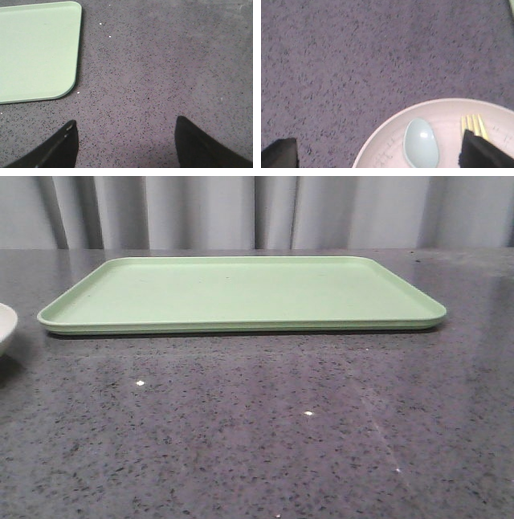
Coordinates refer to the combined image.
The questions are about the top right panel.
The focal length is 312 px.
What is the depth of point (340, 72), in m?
0.354
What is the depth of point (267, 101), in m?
0.333
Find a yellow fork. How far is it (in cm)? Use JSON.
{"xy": [475, 124], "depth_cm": 30.4}
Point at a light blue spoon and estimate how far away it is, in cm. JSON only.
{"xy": [425, 162], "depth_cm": 28.6}
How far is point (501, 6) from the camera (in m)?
0.412
